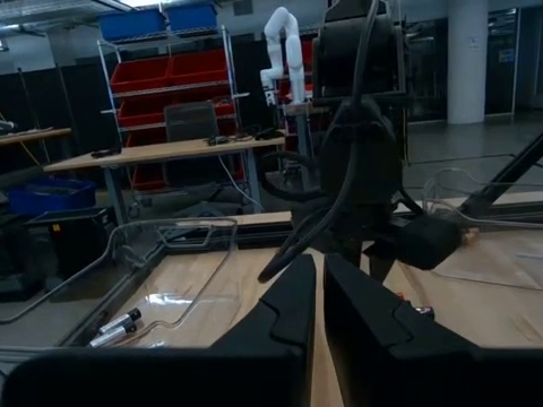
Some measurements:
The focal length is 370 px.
Prompt: Quick one: the surface at (6, 46) nearer the lens than the surface at (241, 164)?
Response: No.

Prompt: The surface at (112, 164) — depth in m?
Response: 2.77 m.

Prompt: Estimate depth: the surface at (137, 132). Answer in m.
Response: Maybe 3.59 m.

Prompt: How much distance lies between the surface at (163, 123) and the surface at (241, 164), point to point in m?
Response: Best guess: 0.92 m.

